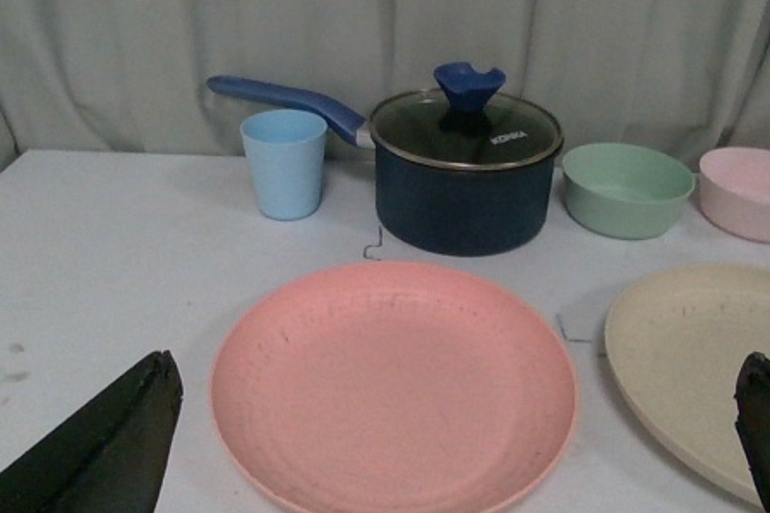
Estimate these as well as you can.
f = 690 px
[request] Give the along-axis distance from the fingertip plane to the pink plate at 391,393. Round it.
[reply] About 10 inches
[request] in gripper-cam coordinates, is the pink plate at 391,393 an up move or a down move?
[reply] Down
